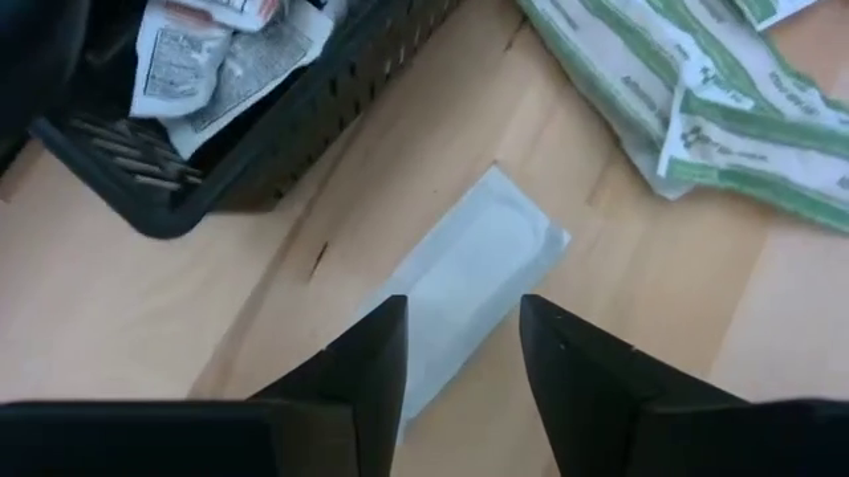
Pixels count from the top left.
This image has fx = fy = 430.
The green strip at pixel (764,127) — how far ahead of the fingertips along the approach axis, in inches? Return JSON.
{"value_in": 1.2}
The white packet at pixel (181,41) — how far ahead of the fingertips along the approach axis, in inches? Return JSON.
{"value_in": 1.9}
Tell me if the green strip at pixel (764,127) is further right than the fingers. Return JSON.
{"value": true}
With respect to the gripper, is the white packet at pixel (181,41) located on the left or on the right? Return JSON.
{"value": "left"}
